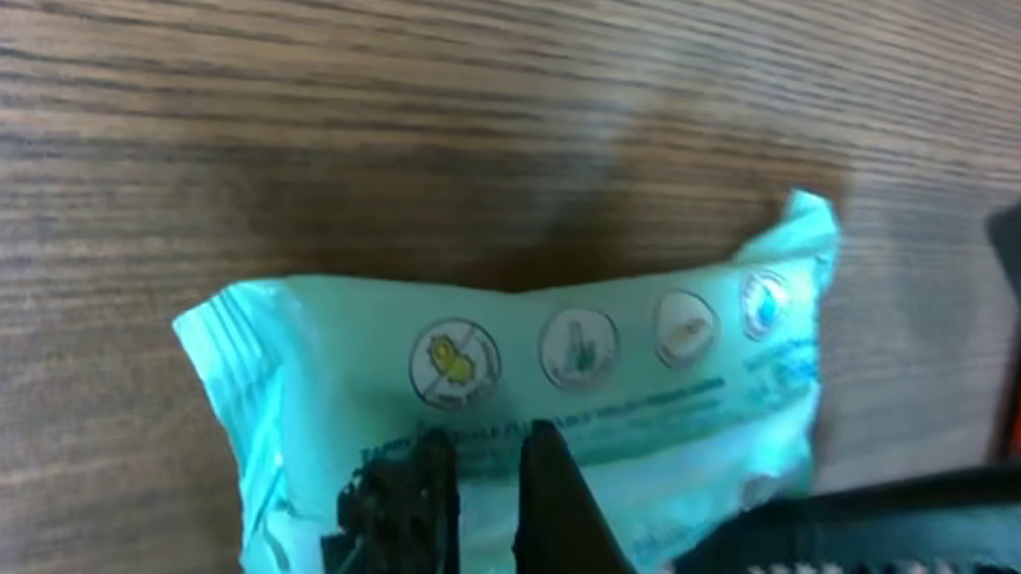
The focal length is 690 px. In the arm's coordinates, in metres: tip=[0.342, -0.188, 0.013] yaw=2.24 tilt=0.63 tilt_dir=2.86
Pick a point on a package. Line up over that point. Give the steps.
Package: pixel (664, 362)
Spot straight below the gripper: (459, 442)
Error right in the picture ≈ 0.041 m
Error up in the picture ≈ 0.006 m
Picture right, in the arm's axes = (cos(yaw), sin(yaw)) = (cos(2.24), sin(2.24)) = (-0.620, 0.784)
Picture up, in the arm's axes = (-sin(yaw), cos(yaw)) = (-0.784, -0.620)
Move = error right * picture right + error up * picture up = 0.041 * (-0.620, 0.784) + 0.006 * (-0.784, -0.620) = (-0.030, 0.028) m
New position = tip + move = (0.342, -0.188) + (-0.030, 0.028) = (0.312, -0.160) m
Distance to move = sqrt((-0.030)^2 + 0.028^2) = 0.041 m
Lined up to begin with (within 0.02 m)? 0.041 >= 0.02, so no
